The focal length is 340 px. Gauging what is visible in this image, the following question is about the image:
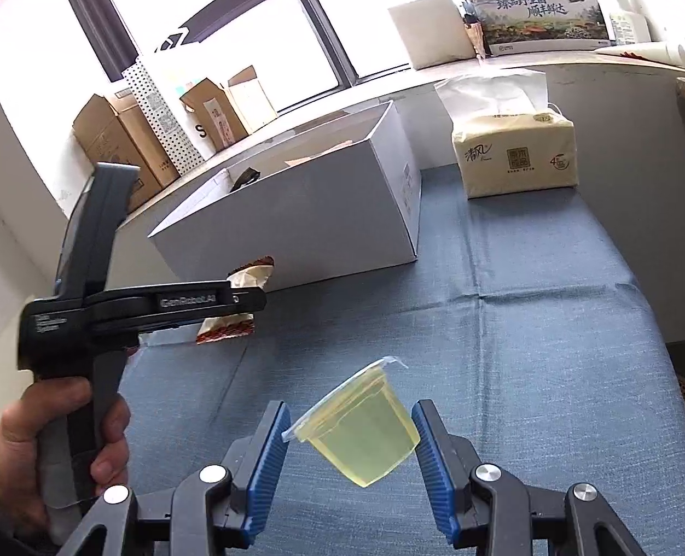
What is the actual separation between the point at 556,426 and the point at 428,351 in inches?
3.93

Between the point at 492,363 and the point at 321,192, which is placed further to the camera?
the point at 321,192

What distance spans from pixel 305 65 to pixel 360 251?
90.6 cm

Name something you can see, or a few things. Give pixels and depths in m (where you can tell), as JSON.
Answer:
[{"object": "packet", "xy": [231, 328], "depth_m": 0.222}, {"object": "box", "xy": [310, 208], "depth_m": 0.291}, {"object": "printed carton", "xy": [540, 22]}, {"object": "tissue pack", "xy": [515, 156], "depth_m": 0.303}, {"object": "yellow jelly cup", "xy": [362, 434], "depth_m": 0.094}, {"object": "blue cloth", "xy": [518, 339], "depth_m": 0.193}]

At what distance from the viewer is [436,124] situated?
429mm

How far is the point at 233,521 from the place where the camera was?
6.0cm

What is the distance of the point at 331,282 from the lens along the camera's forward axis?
333mm

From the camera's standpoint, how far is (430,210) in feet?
1.219

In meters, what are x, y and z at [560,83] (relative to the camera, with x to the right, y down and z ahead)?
(0.286, -0.276, 0.328)

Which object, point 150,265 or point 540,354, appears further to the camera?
point 150,265

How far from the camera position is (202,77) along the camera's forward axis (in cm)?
88.0

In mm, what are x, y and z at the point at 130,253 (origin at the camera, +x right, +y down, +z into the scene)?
(-563, -82, 771)

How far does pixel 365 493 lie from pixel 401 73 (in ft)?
2.938

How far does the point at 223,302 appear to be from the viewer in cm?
19.3

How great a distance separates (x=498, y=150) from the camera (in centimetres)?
30.6

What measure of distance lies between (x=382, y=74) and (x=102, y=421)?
1.028m

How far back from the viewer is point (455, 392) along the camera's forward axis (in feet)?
0.604
